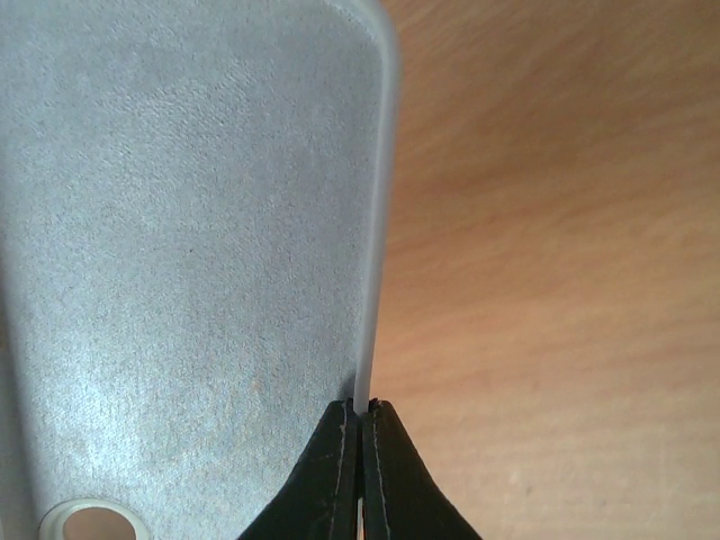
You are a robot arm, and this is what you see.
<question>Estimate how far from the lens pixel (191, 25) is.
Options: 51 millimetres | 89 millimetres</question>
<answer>89 millimetres</answer>
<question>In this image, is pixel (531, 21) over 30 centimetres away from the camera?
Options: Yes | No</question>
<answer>No</answer>
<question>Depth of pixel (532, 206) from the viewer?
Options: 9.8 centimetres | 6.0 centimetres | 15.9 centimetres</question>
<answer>15.9 centimetres</answer>
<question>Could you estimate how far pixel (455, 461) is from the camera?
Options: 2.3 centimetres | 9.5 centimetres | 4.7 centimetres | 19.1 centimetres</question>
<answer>19.1 centimetres</answer>
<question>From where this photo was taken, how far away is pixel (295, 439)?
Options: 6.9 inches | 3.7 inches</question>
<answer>3.7 inches</answer>
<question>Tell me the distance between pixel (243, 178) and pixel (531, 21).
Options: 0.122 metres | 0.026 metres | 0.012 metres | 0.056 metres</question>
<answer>0.122 metres</answer>
